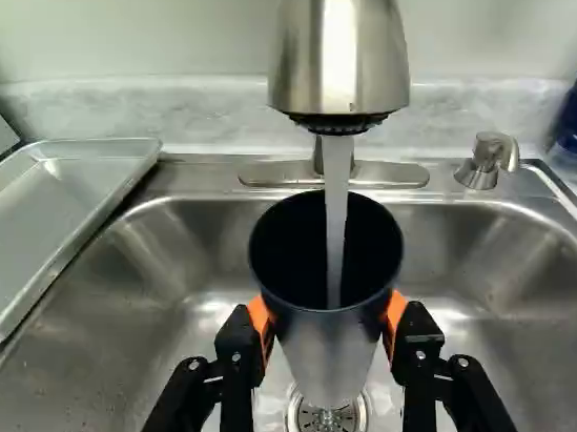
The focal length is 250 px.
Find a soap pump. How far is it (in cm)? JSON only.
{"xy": [487, 160], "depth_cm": 31.1}
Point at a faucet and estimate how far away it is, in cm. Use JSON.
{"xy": [339, 59], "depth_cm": 7.8}
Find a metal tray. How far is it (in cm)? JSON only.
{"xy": [59, 222], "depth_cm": 29.7}
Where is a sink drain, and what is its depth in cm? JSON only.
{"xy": [327, 430], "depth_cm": 34.5}
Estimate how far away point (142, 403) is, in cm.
33.1
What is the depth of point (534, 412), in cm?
30.5
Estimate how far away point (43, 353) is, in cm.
22.4
